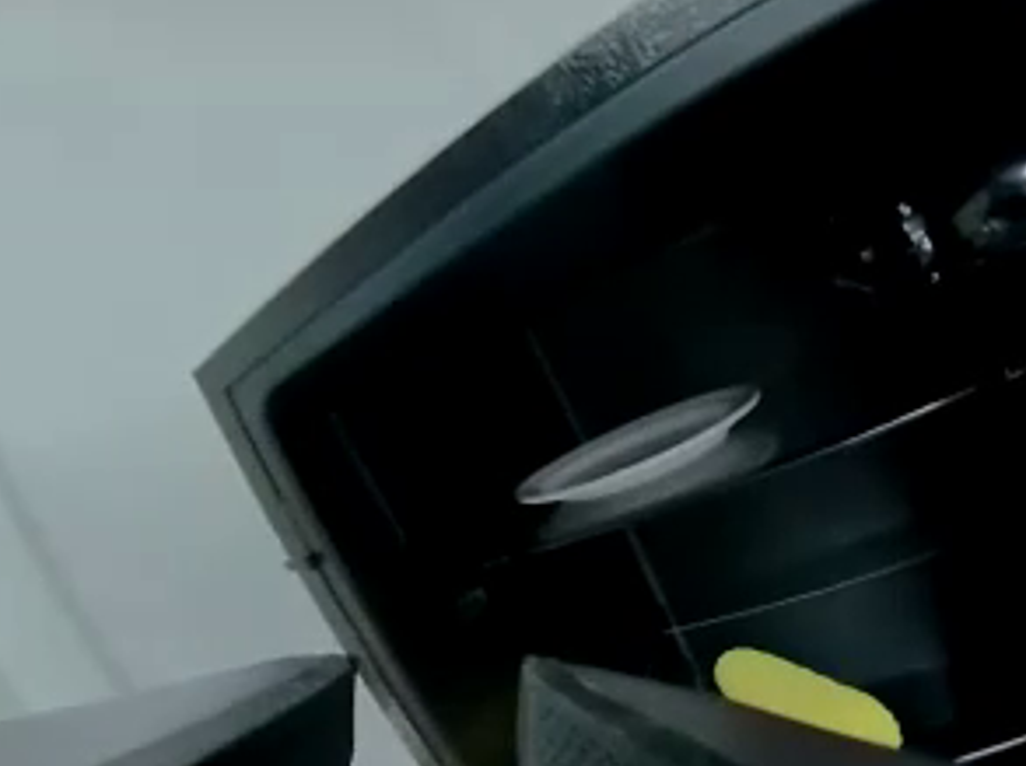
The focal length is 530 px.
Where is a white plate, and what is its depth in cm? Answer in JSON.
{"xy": [639, 452], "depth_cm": 32.2}
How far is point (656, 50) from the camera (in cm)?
12.7
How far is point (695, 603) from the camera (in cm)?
47.5
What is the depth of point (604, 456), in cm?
34.6
